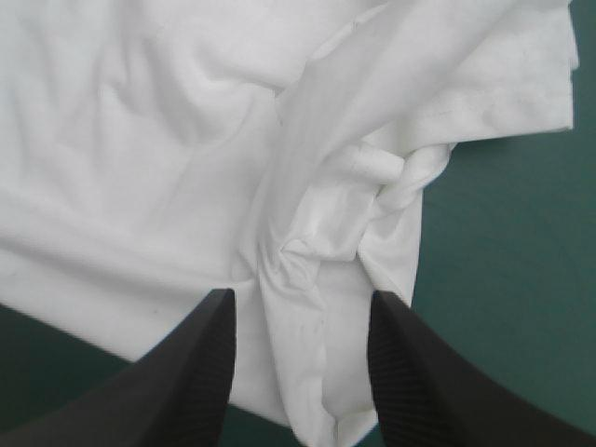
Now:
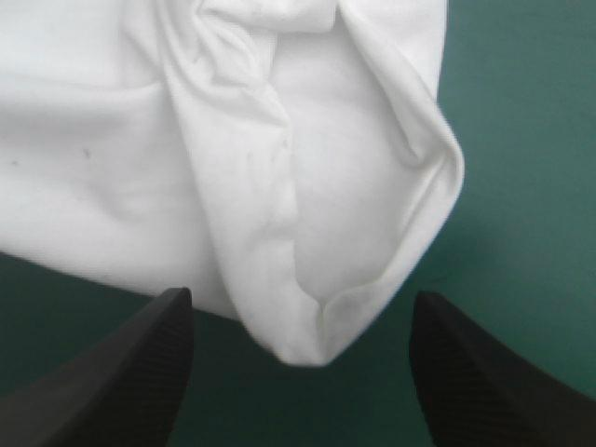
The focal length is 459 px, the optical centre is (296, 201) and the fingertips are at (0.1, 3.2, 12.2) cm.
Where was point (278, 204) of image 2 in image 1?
[316, 357]
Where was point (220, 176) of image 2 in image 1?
[285, 339]
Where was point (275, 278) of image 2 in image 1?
[311, 402]
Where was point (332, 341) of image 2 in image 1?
[343, 444]
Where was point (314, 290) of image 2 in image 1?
[332, 410]
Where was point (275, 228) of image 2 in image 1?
[313, 371]
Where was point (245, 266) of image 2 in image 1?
[295, 394]
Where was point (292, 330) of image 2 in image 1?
[319, 434]
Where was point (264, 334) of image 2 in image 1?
[303, 436]
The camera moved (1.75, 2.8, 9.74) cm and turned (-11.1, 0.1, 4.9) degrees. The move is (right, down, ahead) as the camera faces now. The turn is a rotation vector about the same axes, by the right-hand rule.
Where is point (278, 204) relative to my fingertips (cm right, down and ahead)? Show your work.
In image 1: (316, 357)
Lens distortion: small
Without the rotation = (316, 357) rotated by (11.1, -0.1, -4.9) degrees = (323, 261)
Parallax in y = 261 - 204 = 57 px
Pixels from centre = 261 - 201 = 60 px
Depth = (focal length * move down - pixels from centre * move ahead) / parallax = (459 * 2.8 - 60 * 9.74) / 57 = (1285.2 - 584.4) / 57 = 700.8 / 57 = 12.3 cm
Right of the camera = (x - centre x) * depth / focal length = (278 - 296) * 12.3 / 459 = -0.5 cm
Down from the camera = (y - centre y) * depth / focal length = (204 - 201) * 12.3 / 459 = 0.1 cm
From the fingertips = (right, down, depth) - fingertips = (-0.5, 0.1, 12.3) - (0.1, 3.2, 12.2) = (-0.6, -3.1, 0.1) cm
Would the fingertips close on that exact spot? no
